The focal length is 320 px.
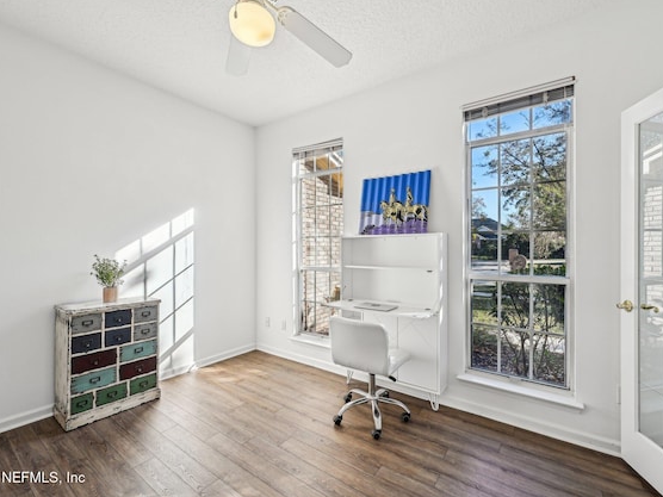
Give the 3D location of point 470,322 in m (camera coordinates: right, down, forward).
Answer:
(1.20, 0.63, 2.73)

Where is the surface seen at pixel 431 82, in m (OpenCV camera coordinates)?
(0.90, -1.49, 2.85)

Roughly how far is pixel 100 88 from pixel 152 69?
0.47 meters

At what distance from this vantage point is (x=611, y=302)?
2.12 meters

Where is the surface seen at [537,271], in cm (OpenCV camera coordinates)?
(159, 17, 245)

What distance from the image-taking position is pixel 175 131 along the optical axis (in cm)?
344

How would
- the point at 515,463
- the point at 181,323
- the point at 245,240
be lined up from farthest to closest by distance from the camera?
the point at 245,240
the point at 181,323
the point at 515,463

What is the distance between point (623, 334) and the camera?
1.99 m

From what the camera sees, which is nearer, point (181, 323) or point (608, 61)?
point (608, 61)

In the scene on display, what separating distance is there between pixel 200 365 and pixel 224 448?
1.68 m

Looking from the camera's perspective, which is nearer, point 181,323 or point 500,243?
point 500,243

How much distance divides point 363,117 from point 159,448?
3287 mm

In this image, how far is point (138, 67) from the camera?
2908 millimetres

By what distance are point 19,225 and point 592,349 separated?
4269 millimetres

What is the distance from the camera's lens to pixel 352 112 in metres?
3.38

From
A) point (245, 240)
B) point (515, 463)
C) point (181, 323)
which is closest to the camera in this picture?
point (515, 463)

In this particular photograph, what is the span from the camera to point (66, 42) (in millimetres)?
2568

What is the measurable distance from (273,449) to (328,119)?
3.16 meters

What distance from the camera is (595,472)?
6.26 ft

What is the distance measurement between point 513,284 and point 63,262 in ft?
12.1

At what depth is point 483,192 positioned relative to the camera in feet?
8.80

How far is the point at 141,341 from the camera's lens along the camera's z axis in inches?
111

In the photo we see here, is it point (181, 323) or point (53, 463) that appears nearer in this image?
point (53, 463)
